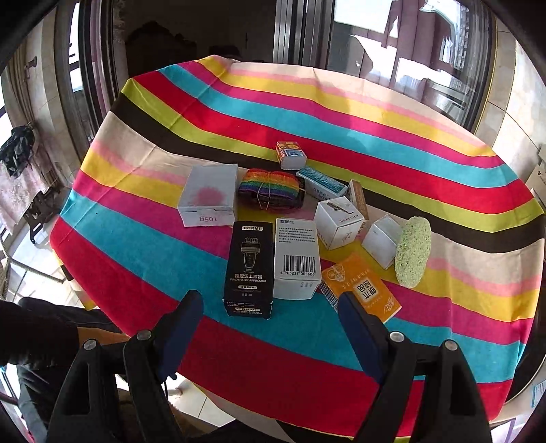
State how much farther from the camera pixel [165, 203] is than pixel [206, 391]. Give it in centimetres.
13.0 cm

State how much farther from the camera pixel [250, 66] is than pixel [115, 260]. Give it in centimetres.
22.3 cm

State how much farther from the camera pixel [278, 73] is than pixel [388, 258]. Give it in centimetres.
21.1 cm

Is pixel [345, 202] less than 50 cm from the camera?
yes

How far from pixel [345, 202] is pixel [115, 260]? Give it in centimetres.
26.4 cm

